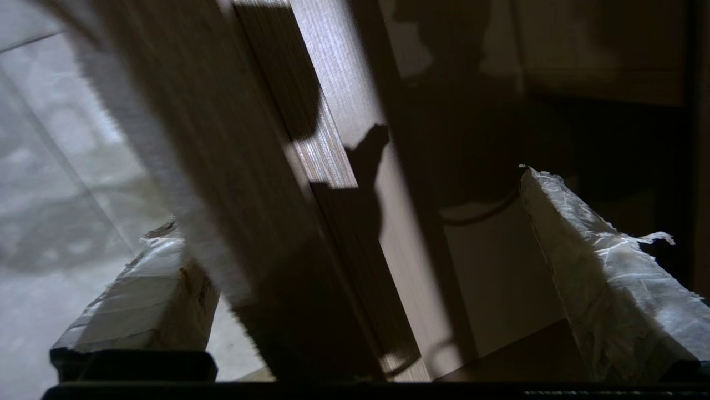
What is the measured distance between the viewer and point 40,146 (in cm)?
42.3

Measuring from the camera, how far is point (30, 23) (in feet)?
1.266

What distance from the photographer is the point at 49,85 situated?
40.5cm

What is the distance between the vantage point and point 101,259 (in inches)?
18.80

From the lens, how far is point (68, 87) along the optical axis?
41.0 centimetres

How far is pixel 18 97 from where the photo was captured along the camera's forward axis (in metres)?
0.401

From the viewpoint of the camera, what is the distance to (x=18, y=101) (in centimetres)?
40.2
